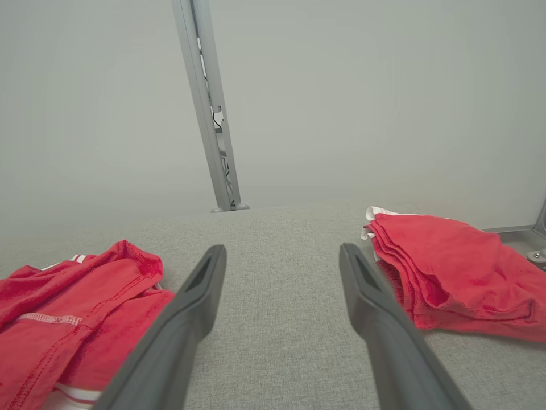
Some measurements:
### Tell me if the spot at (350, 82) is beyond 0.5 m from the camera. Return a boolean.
true

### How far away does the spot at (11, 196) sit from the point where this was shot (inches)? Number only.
29.9

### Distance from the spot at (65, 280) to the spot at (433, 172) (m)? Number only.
0.853

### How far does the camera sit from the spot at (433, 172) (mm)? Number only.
790

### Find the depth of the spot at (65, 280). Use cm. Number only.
25.1

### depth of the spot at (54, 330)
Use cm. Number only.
19.4

